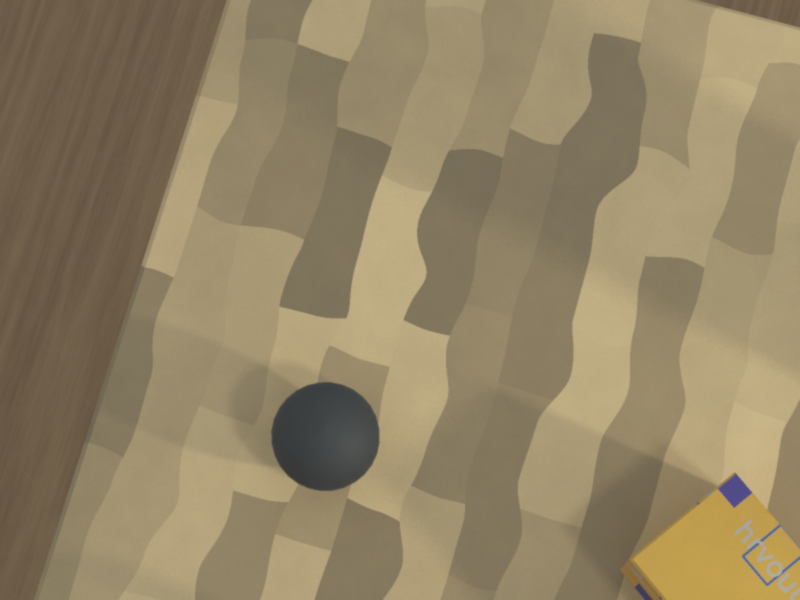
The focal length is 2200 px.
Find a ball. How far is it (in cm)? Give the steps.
Pixel: (325, 436)
Opposite edges: (271, 436), (379, 436)
Apparent size = 379 - 271 = 108 px
Real size ~ 3.9 cm
Distance = focal length * real size / apparent size = 2200 * 3.9 / 108 = 79.4 cm
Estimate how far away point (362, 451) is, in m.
0.791
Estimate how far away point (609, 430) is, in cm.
82.4
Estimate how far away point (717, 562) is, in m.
0.775
